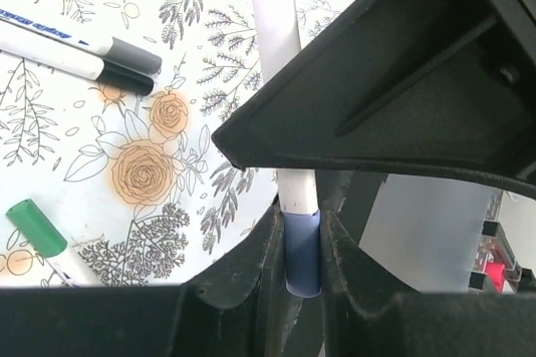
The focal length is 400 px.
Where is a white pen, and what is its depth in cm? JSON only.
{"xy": [14, 40], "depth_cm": 18.3}
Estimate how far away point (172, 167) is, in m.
0.253
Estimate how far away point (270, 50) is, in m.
0.100
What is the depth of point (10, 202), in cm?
19.1
